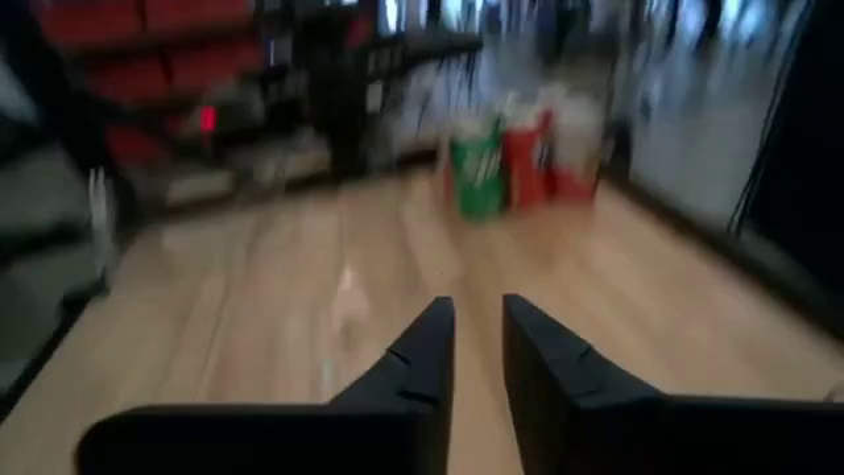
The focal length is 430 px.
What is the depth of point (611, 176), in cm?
60.4
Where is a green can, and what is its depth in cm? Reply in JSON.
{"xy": [476, 140], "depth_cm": 51.1}
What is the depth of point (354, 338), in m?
0.43
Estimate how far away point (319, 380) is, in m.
0.39
